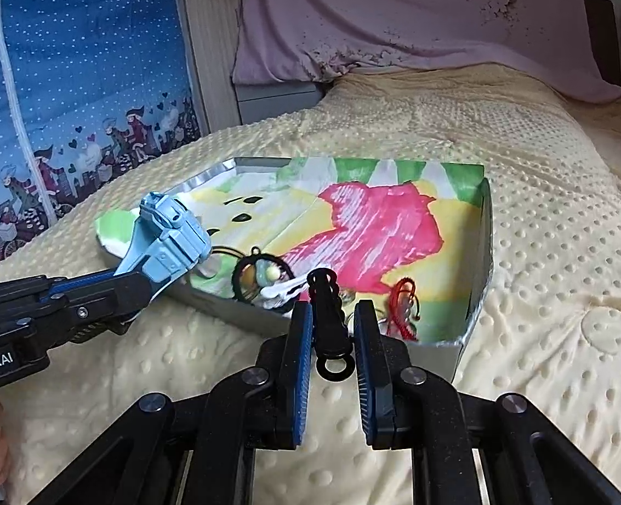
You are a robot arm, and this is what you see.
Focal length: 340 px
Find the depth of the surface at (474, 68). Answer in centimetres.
97.9 centimetres
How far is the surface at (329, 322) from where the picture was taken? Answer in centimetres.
11.9 centimetres
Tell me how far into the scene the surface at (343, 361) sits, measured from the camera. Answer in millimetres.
111 millimetres
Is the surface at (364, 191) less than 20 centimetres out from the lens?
no
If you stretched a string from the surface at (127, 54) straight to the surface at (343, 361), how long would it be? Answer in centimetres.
120.3 centimetres
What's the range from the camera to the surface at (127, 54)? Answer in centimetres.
86.6 centimetres
